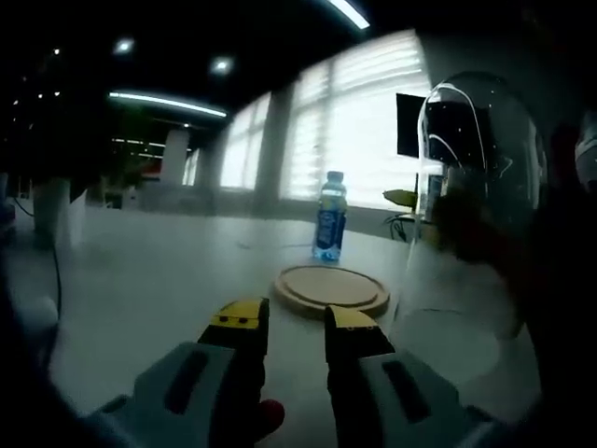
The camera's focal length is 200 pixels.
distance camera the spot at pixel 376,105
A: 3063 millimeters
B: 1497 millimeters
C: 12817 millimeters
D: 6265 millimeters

B

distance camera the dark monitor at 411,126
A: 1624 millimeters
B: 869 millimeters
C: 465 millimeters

B

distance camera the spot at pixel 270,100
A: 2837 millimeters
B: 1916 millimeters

A

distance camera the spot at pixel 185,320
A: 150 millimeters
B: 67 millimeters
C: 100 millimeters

A

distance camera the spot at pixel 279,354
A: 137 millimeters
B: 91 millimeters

A

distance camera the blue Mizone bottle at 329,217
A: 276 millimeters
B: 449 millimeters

B

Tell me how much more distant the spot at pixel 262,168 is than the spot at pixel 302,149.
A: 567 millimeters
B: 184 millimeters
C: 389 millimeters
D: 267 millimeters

A

